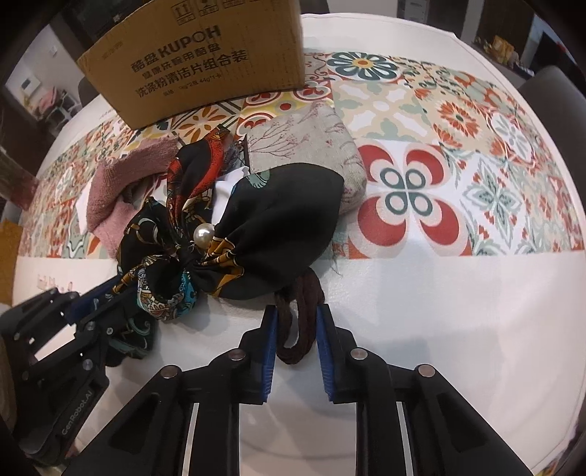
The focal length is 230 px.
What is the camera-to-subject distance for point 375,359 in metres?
0.073

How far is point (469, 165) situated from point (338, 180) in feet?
0.448

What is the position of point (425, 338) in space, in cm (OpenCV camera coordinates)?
(7.8, 5.2, 11.4)

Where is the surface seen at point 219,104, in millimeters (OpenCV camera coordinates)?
(-85, -163, 199)

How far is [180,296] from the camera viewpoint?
0.378ft

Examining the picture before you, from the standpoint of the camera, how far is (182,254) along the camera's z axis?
132mm

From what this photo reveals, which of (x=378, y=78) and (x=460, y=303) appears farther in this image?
(x=378, y=78)

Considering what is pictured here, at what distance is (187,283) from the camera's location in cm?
12.3

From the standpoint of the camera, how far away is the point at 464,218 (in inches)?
5.14

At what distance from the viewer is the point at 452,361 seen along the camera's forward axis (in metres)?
0.106

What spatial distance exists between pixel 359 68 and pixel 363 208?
0.198 m

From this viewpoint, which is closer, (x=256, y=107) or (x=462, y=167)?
(x=462, y=167)

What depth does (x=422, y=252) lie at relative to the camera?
0.129 metres

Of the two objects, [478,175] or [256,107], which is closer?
[478,175]

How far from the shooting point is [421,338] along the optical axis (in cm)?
11.4

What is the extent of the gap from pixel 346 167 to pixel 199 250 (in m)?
0.102

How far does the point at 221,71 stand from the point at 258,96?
0.164 feet

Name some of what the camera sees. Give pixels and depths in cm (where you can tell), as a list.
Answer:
- grey pouch (304,143): 13.9 cm
- band (299,322)
